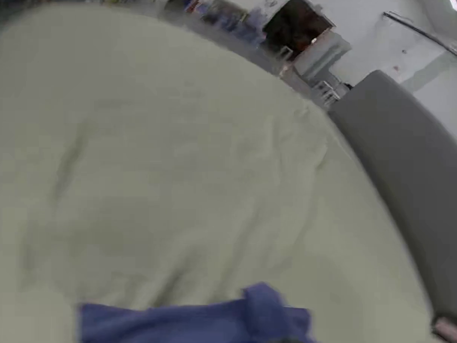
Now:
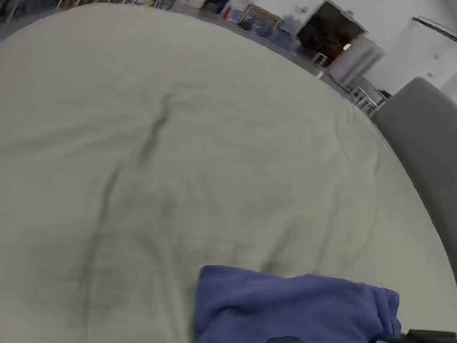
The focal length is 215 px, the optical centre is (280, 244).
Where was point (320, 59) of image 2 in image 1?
[285, 53]
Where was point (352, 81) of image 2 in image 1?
[317, 75]
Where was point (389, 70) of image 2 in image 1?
[355, 64]
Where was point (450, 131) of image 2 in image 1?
[407, 123]
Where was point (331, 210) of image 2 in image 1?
[247, 225]
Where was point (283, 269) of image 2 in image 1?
[180, 295]
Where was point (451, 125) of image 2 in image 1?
[408, 117]
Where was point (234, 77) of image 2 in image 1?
[163, 89]
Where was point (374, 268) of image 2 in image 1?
[298, 280]
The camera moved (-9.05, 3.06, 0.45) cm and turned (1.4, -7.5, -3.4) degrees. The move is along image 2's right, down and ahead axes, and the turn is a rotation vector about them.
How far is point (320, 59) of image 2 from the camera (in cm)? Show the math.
In image 1: (285, 53)
Lens distortion: too large to triangulate
Estimated depth ≈ 532.3 cm
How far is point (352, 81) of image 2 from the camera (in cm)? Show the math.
In image 1: (317, 75)
Lens distortion: too large to triangulate
Estimated depth ≈ 491.7 cm
